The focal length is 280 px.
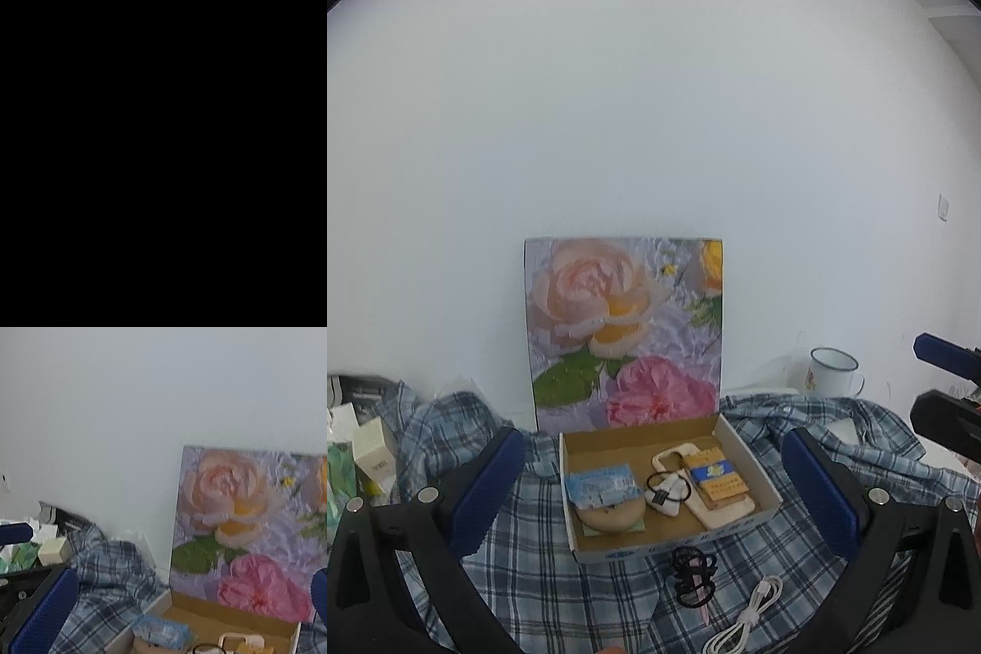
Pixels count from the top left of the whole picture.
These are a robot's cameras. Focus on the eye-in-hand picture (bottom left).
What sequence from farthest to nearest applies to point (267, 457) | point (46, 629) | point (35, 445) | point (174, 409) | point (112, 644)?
point (35, 445), point (174, 409), point (267, 457), point (112, 644), point (46, 629)

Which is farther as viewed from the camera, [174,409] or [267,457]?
[174,409]

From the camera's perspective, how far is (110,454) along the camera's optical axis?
64.7 cm

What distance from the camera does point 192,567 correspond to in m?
0.506

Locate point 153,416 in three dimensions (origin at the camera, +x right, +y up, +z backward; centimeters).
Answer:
(-2.3, 15.4, -56.7)

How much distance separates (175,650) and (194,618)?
0.333 feet

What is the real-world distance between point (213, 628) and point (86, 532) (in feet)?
1.222

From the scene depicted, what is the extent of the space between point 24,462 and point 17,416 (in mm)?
169

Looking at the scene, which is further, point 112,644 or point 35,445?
point 35,445

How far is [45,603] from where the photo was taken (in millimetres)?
80

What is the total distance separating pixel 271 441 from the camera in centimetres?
44.8

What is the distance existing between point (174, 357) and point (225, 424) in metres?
0.177

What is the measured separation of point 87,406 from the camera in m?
0.669

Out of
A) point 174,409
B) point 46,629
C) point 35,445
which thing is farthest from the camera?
point 35,445

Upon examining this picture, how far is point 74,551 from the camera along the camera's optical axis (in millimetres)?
596

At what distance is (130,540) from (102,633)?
0.257 meters

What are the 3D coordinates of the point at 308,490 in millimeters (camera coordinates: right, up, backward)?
(226, 0, -392)

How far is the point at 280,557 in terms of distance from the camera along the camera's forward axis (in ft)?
1.358

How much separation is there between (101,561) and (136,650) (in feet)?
0.731

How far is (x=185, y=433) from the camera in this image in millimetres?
533

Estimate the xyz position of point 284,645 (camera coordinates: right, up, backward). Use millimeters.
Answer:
(181, -241, -351)

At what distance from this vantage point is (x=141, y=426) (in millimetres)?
587
